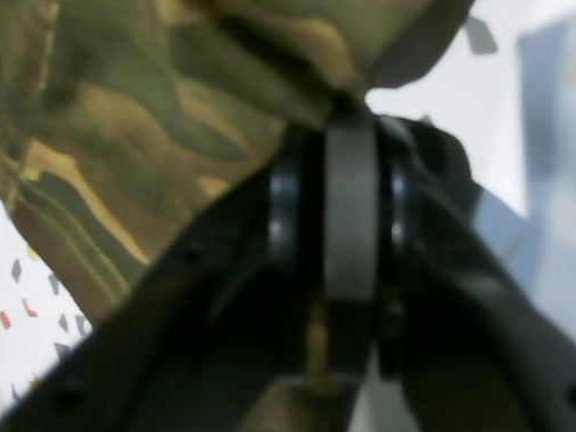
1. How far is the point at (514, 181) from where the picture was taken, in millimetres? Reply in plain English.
The estimated depth of the point at (514, 181) from the camera is 110 mm.
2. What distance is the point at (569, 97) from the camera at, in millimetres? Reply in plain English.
The point at (569, 97) lies at roughly 101 mm from the camera.
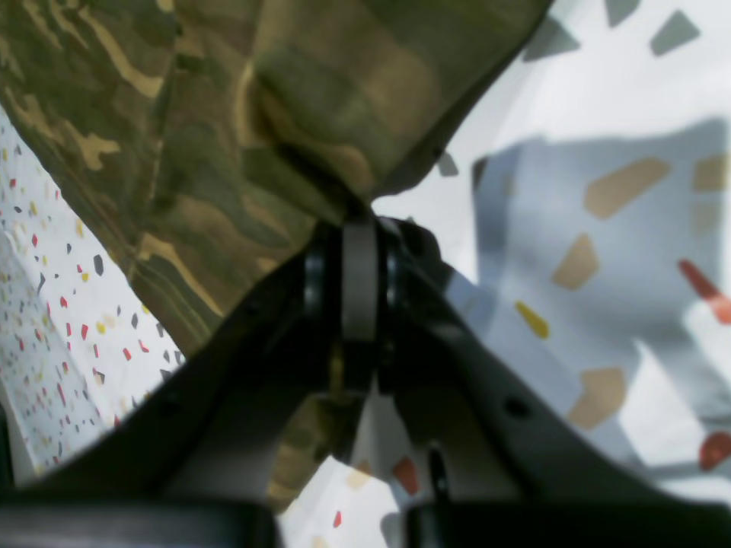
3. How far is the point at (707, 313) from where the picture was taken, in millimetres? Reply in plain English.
The estimated depth of the point at (707, 313) from the camera is 85 mm.
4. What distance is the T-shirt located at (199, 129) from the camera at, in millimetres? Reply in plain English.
The T-shirt located at (199, 129) lies at roughly 165 mm from the camera.
